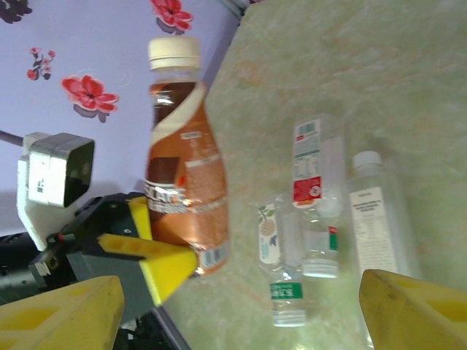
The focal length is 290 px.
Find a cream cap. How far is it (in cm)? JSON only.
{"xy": [169, 51], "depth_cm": 17.5}
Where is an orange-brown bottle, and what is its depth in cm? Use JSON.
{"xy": [185, 173], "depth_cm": 18.3}
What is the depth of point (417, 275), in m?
0.267
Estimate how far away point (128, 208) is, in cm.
24.0
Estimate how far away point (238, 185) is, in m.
0.526
